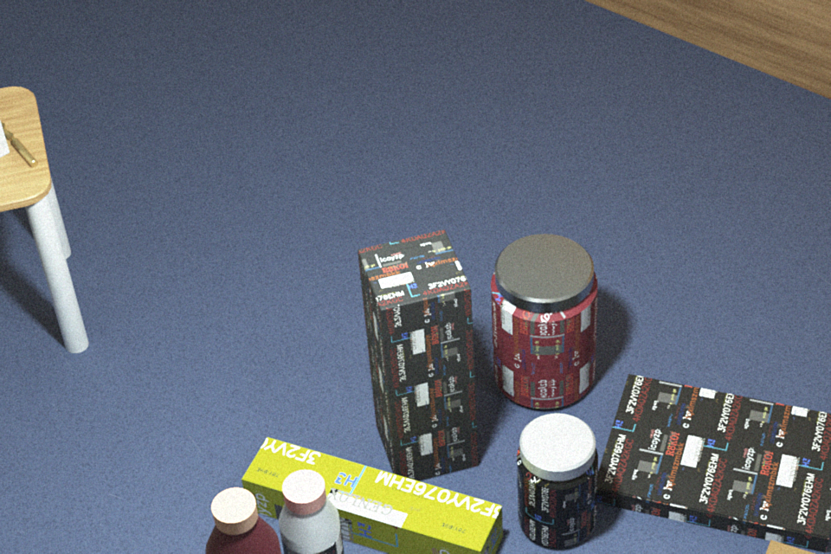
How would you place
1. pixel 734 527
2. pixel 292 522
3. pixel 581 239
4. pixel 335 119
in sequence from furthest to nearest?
pixel 335 119, pixel 581 239, pixel 734 527, pixel 292 522

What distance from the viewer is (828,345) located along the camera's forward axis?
4.676 feet

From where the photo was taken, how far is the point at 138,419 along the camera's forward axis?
140.7 cm

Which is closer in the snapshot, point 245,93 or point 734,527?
point 734,527

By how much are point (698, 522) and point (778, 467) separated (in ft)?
0.256

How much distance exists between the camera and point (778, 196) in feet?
5.130

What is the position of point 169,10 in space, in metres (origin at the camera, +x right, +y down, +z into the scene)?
(-0.268, -0.290, 1.831)

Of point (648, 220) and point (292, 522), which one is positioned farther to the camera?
point (648, 220)

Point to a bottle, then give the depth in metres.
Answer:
[309,517], 1.190 metres

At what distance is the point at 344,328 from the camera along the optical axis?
1.471 meters

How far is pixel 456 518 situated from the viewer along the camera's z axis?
1.266 meters

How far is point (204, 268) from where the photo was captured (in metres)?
1.535

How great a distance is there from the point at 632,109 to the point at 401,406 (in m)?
0.523

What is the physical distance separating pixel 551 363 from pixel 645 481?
120 millimetres

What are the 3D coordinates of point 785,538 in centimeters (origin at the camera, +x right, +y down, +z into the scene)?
(28.1, 19.9, 127.7)

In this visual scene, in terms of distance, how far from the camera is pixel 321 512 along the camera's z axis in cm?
119.4

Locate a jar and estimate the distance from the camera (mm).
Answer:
[557,479], 1231 mm

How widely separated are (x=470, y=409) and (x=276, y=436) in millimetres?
180

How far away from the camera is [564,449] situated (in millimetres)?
1236
